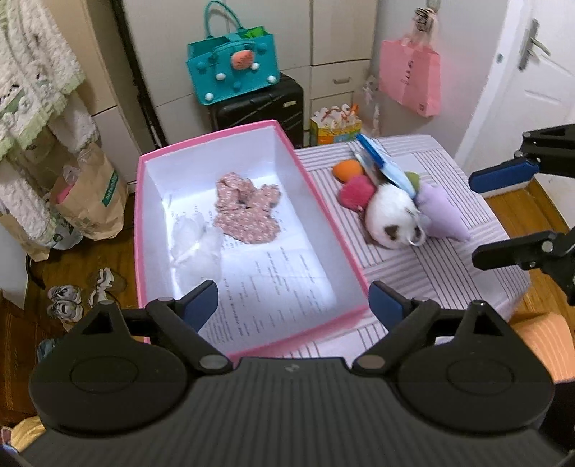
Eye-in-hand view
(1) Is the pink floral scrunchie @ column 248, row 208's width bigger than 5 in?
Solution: No
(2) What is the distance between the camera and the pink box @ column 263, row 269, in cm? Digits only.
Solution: 34.7
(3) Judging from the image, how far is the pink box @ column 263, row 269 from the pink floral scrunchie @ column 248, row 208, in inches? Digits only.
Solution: 3.5
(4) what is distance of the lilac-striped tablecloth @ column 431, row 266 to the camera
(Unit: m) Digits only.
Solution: 0.346
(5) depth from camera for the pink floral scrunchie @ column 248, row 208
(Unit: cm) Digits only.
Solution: 37.3
